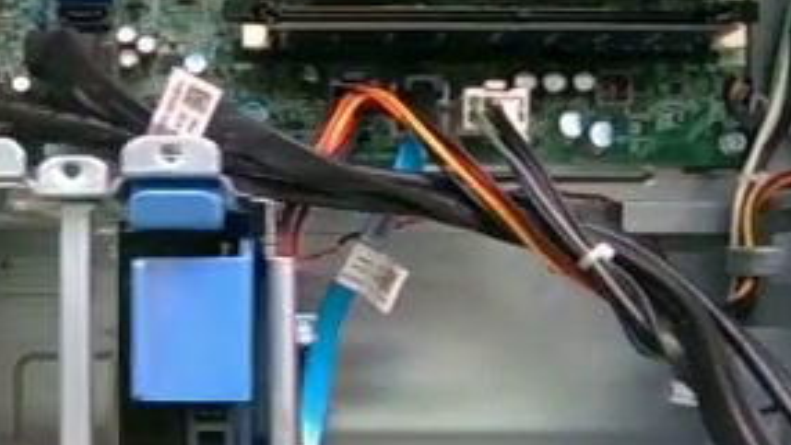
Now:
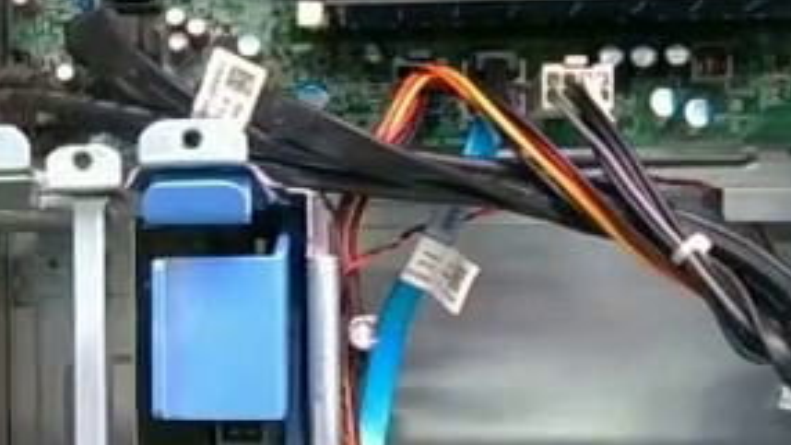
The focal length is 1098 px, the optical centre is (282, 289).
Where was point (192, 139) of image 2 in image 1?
[171, 153]
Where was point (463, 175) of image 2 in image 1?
[396, 187]
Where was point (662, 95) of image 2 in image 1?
[570, 117]
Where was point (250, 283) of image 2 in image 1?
[220, 281]
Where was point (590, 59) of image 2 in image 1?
[507, 83]
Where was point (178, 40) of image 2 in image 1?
[128, 56]
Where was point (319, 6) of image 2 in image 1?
[263, 30]
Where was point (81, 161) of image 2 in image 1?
[70, 170]
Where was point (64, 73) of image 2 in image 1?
[21, 85]
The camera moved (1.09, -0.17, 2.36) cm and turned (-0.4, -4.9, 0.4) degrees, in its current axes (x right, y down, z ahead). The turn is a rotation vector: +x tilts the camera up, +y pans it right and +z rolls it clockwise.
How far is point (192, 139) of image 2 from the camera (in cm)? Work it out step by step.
In image 1: (171, 153)
Lens distortion: small
With the camera's turn undone = (171, 153) rotated by (0.4, 4.9, -0.4) degrees = (264, 146)
Parallax in x = 264 - 192 = 72 px
Pixels from centre = 264 - 282 = -18 px
Depth = (focal length * move right - pixels from centre * move ahead) / parallax = (1098 * 1.09 - (-18) * 2.36) / 72 = (1196.82 - (-42.48)) / 72 = 1239.3 / 72 = 17.2 cm
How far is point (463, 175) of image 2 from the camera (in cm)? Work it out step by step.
In image 1: (396, 187)
Lens distortion: small
With the camera's turn undone = (396, 187) rotated by (0.4, 4.9, -0.4) degrees = (491, 177)
Parallax in x = 491 - 463 = 28 px
Pixels from centre = 491 - 282 = 209 px
Depth = (focal length * move right - pixels from centre * move ahead) / parallax = (1098 * 1.09 - 209 * 2.36) / 28 = (1196.82 - 493.24) / 28 = 703.58 / 28 = 25.1 cm
